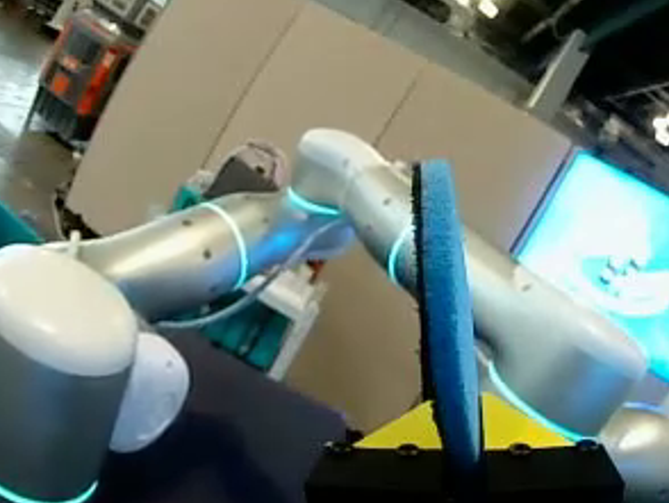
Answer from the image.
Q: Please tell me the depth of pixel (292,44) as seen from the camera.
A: It's roughly 2.33m from the lens.
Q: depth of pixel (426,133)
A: 2.18m from the camera.
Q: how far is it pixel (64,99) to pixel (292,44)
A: Looks like 2.73m.
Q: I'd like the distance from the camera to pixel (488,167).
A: I'd say 2.11m.
